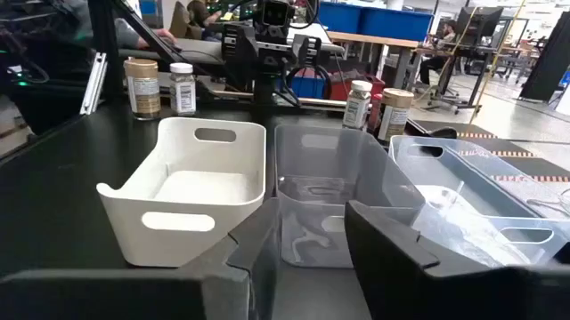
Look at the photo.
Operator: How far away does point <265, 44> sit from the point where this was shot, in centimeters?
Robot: 53.5 centimeters.
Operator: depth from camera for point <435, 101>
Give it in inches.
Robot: 198.3 inches.
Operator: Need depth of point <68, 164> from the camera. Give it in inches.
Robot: 16.1 inches.
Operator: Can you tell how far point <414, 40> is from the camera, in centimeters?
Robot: 254.7 centimeters.
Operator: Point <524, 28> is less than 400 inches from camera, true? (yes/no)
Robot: Yes.
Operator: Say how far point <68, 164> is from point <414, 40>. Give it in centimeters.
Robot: 278.5 centimeters.
